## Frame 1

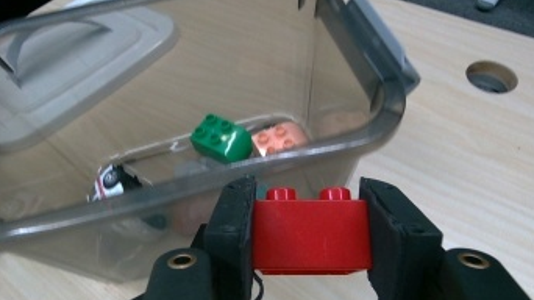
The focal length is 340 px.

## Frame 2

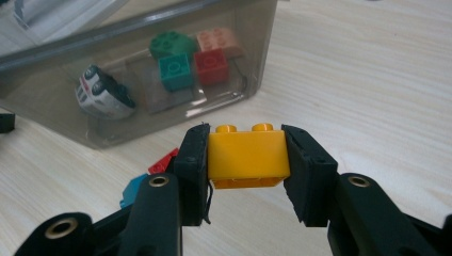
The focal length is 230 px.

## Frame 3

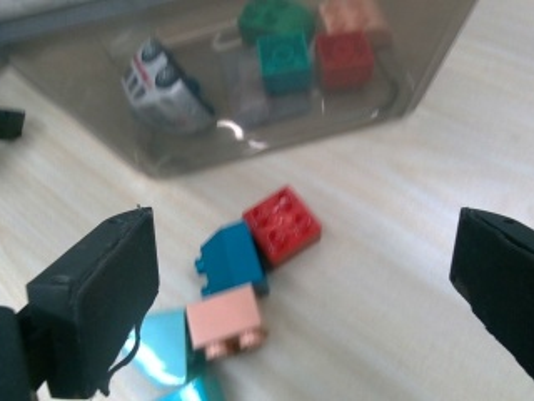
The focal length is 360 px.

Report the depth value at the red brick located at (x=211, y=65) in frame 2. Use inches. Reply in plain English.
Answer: That's 7.0 inches.
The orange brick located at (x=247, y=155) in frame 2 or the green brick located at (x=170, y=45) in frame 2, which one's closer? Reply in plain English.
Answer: The nearer one is the orange brick.
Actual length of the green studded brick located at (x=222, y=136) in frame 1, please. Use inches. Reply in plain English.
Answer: It's about 2.1 inches long.
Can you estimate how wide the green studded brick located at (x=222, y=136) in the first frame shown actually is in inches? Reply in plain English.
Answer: I'd put it at 1.4 inches.
